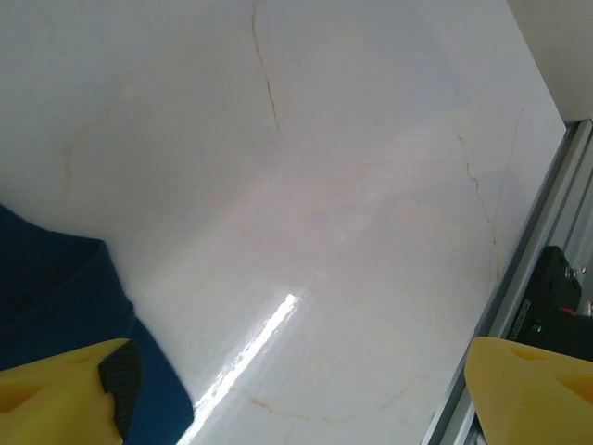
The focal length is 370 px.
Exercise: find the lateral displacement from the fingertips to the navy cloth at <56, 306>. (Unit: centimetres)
left: 9.3
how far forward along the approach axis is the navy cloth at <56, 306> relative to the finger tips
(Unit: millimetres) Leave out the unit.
39
